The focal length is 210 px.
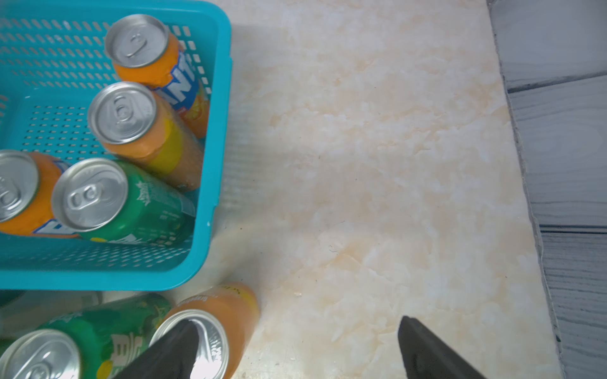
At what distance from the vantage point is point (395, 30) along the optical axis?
0.344 meters

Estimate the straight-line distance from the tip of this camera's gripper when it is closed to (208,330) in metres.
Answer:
0.087

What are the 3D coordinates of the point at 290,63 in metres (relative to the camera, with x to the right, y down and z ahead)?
(-0.013, -0.195, 0.325)

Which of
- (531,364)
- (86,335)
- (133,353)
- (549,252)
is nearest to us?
(86,335)

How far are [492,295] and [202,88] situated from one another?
42.1cm

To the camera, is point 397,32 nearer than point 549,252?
No

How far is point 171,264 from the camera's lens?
17.7 cm

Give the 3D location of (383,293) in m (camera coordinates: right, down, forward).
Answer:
(0.104, 0.106, 0.261)

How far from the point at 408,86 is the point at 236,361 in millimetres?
381

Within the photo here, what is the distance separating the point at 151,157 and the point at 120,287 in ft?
0.328

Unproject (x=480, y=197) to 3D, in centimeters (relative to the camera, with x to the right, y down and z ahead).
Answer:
(24.7, -0.4, 29.0)

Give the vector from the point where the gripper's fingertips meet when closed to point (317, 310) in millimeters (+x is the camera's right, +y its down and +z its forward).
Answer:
(22, 73, 160)

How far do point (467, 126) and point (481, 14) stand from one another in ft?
0.667

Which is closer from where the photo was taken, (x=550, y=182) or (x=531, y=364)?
(x=531, y=364)

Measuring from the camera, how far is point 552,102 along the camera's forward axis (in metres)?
0.322

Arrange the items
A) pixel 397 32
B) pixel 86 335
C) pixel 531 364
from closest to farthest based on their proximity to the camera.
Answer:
pixel 86 335, pixel 531 364, pixel 397 32

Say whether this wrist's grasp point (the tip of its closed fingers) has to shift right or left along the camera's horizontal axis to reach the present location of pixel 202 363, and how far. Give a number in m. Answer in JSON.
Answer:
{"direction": "left", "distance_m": 0.065}

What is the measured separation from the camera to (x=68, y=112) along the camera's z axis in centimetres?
30.2

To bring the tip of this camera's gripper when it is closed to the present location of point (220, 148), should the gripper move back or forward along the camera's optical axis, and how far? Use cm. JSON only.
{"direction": "forward", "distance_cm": 8.7}

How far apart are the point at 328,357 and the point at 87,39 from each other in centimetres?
44.2

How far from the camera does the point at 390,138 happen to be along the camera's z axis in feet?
0.997

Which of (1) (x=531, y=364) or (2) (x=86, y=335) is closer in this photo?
(2) (x=86, y=335)

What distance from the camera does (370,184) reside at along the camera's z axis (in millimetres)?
289

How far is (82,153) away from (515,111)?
2.048 feet

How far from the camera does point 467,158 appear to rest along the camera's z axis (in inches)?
11.86

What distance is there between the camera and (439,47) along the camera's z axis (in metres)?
0.339

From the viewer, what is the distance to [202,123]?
260 millimetres
